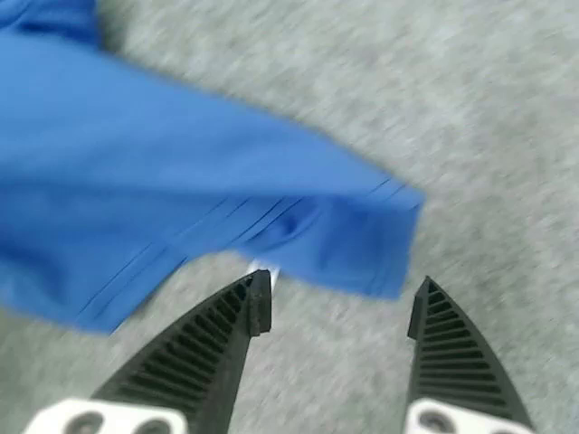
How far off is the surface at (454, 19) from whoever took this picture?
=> 0.208 m.
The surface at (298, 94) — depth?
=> 0.205 m.
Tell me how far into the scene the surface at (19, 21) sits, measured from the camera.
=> 0.186 m.
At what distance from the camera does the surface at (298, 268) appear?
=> 0.217 m.
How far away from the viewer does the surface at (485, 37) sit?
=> 0.210 m.
